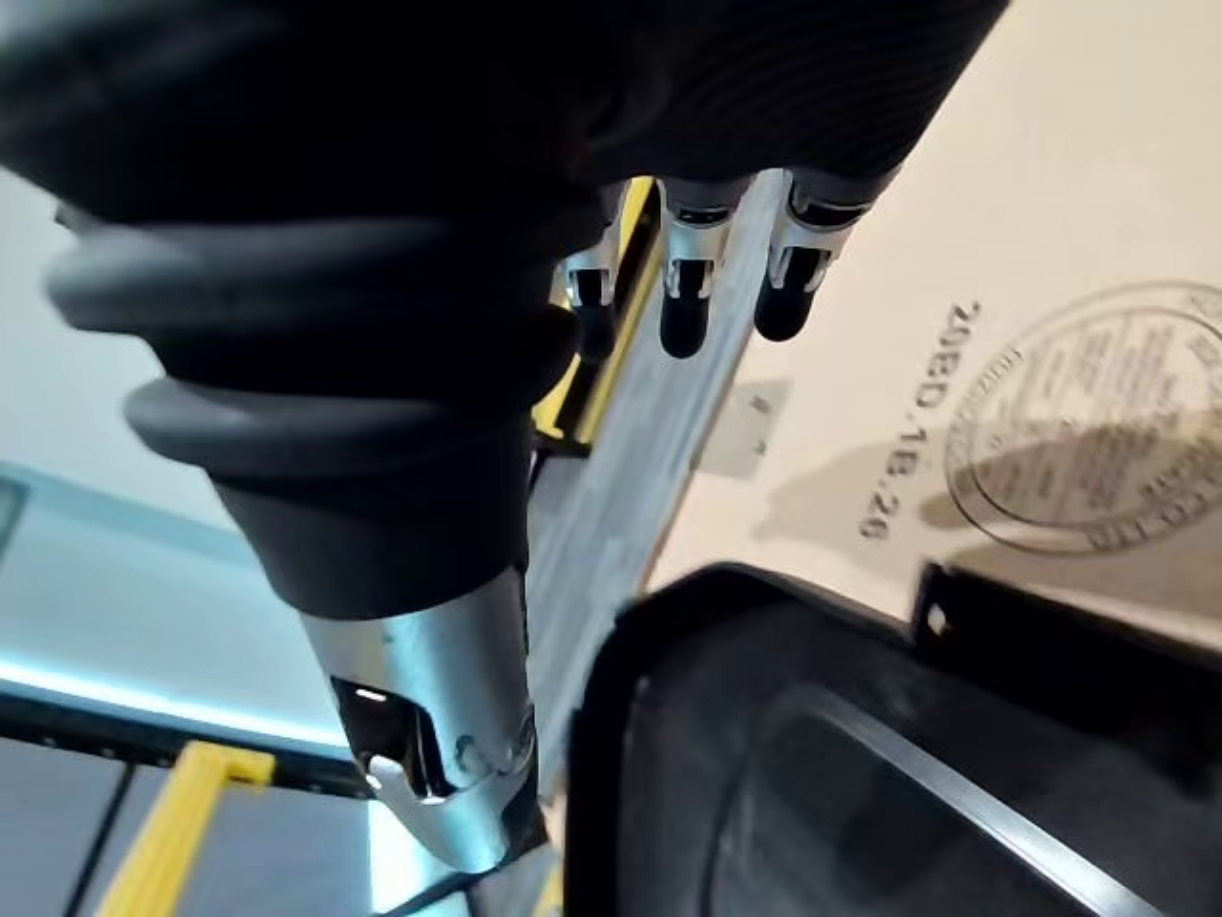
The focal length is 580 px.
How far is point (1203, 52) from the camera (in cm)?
12.0
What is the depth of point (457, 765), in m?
0.078
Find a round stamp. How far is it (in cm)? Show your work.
Position in the image: (1070, 409)
Opposite edges: (1082, 300), (1082, 554)
Size in pixels = 554 − 300 = 254 px
True size ≈ 5.9 cm
Distance = focal length × true size / size in pixels = 580 × 5.9 / 254 = 13.5 cm
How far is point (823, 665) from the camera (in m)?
0.164
